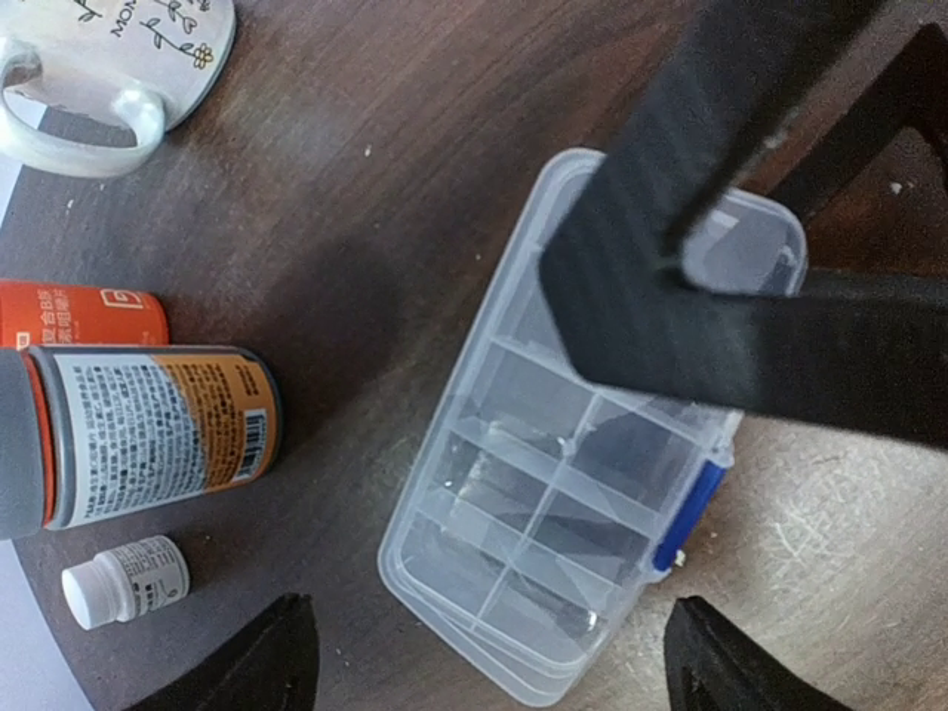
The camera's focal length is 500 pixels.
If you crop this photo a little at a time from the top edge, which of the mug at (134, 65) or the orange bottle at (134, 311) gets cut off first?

The mug.

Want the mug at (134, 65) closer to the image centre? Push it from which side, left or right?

Left.

